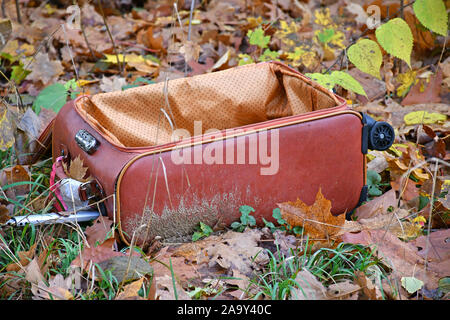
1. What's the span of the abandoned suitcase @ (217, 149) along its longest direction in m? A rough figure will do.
Roughly 0.6 meters.
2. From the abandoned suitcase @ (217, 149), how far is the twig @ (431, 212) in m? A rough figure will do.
Roughly 0.4 meters.
